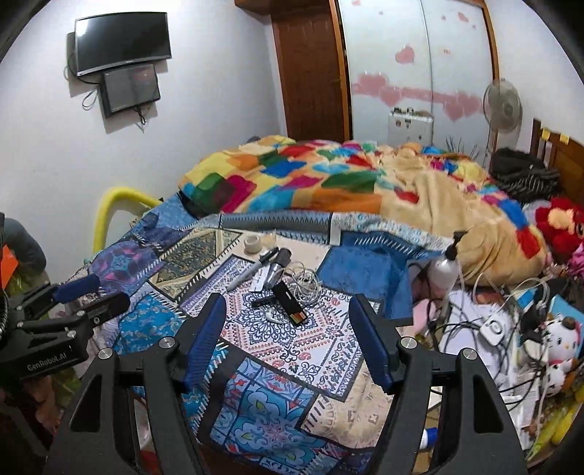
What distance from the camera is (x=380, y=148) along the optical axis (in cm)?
105.3

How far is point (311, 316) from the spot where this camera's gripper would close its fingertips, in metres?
0.23

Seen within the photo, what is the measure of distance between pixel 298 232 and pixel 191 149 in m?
1.41

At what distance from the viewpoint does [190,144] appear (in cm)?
152.5

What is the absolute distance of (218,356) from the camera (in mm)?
300

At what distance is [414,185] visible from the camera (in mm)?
623

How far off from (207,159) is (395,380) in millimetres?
992

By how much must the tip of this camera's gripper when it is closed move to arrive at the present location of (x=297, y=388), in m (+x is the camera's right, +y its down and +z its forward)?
(0.015, 0.155, 0.119)

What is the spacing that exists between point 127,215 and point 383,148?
1545mm

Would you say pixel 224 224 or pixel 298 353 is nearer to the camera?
pixel 298 353

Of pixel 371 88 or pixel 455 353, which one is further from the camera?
pixel 371 88

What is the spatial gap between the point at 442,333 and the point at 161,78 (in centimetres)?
190.9

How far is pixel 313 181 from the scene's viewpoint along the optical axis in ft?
2.22

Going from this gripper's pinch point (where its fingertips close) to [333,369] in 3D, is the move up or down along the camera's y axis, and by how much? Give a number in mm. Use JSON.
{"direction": "down", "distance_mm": 135}

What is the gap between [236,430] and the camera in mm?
246

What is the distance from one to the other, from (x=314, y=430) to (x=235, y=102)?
2372mm

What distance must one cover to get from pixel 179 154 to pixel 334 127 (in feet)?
6.21

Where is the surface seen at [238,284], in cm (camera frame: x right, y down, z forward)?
(-8.8, 8.1, 41.2)

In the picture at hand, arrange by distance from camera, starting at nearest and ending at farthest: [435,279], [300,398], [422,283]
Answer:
1. [300,398]
2. [435,279]
3. [422,283]

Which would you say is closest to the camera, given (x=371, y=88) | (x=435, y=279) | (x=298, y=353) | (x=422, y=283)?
(x=298, y=353)

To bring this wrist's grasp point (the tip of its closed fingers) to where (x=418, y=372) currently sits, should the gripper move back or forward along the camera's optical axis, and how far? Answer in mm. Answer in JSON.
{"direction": "back", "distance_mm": 69}

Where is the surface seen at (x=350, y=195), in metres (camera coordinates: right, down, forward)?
(0.168, -0.119, 0.552)

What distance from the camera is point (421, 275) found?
410 millimetres

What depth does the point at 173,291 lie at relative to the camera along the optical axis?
1.375 feet

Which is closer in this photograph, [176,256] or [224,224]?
[176,256]

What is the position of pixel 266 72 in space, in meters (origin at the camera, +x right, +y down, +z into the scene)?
(-0.226, -2.078, 2.194)

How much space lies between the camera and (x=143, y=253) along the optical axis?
505 mm
